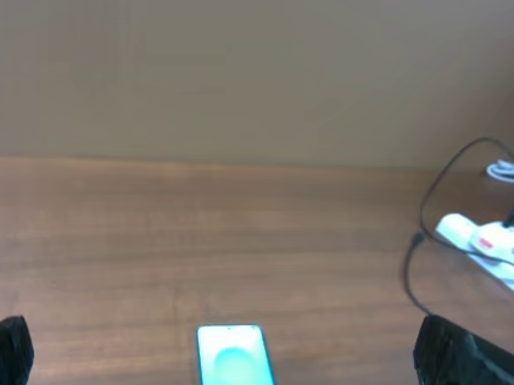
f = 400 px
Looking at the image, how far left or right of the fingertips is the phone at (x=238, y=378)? Right 1.1 cm.
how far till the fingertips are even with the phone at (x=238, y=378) 18.7 cm.
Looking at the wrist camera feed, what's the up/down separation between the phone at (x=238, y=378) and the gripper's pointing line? Down 24.4 cm.
